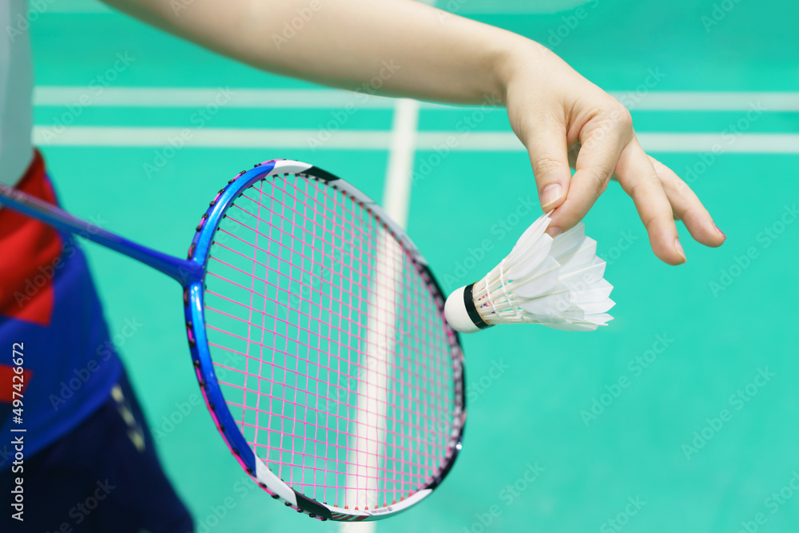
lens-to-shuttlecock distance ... 511 mm
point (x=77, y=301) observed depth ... 503 mm
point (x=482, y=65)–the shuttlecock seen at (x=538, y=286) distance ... 114 mm
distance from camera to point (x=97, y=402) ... 516 mm
